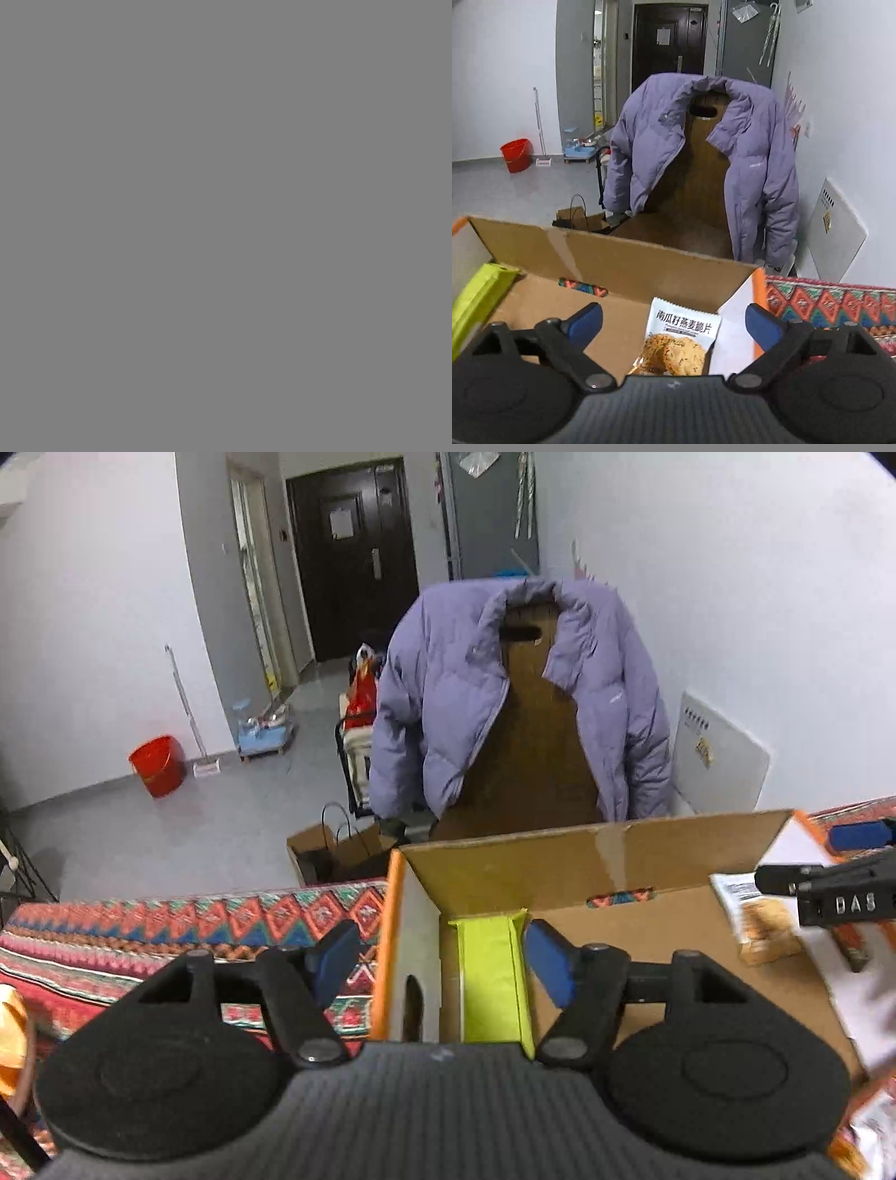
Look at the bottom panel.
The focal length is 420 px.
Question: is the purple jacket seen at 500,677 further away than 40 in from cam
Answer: No.

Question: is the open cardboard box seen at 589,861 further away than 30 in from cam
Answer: No.

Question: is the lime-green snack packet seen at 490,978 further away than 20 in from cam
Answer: No.

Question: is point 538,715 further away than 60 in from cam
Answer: No.

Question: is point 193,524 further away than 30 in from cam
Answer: Yes.

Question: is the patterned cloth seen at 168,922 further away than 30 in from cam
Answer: No.

